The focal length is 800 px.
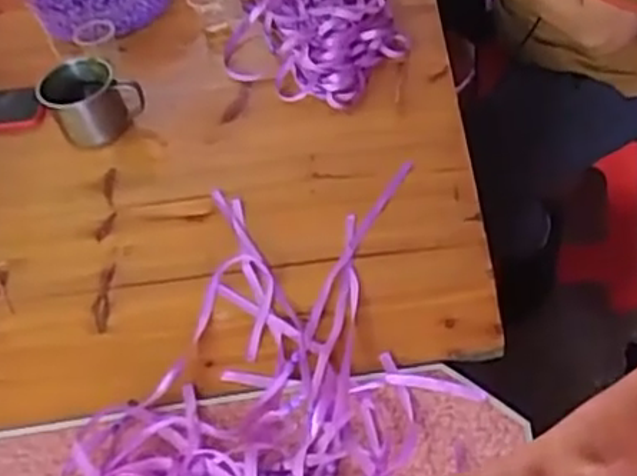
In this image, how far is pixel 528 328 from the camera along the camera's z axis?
55.77 inches

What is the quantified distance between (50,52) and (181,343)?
56.0 cm

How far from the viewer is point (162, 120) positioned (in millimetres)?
996

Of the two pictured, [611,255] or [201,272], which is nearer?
[201,272]

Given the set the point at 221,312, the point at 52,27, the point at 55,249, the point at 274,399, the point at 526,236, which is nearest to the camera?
the point at 274,399

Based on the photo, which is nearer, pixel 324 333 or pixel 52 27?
pixel 324 333

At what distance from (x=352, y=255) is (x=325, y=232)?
4.1 centimetres

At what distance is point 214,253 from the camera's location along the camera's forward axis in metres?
0.87

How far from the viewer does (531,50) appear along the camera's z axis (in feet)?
3.72

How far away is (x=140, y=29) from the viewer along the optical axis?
1104 mm

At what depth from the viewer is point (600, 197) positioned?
138.0cm

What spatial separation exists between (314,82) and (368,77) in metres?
0.07

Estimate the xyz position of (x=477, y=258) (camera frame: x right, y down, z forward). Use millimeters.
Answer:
(159, 21, 792)

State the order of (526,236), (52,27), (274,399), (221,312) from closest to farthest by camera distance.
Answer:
1. (274,399)
2. (221,312)
3. (52,27)
4. (526,236)

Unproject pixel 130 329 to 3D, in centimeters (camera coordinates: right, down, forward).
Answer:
(-17.5, 8.4, 83.4)

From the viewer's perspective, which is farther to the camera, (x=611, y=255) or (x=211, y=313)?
(x=611, y=255)

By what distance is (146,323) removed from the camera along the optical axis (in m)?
0.83

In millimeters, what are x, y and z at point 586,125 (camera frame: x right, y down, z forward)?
(395, -165, 1131)

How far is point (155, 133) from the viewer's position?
3.262 ft

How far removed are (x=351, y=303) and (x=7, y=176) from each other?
459 millimetres

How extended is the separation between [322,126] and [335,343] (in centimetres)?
29.6

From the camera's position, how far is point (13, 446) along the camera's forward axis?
77.7 centimetres

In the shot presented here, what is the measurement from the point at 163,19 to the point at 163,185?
0.950 ft
